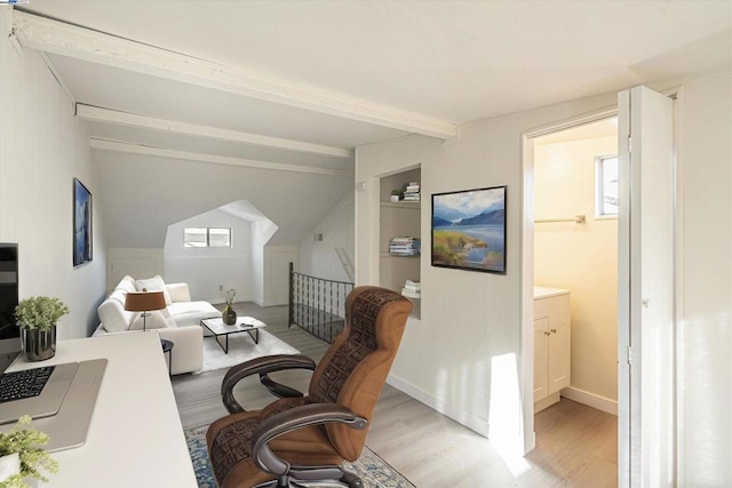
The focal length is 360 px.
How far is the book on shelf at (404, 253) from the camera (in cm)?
377.5
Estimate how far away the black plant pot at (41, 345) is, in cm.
152.3
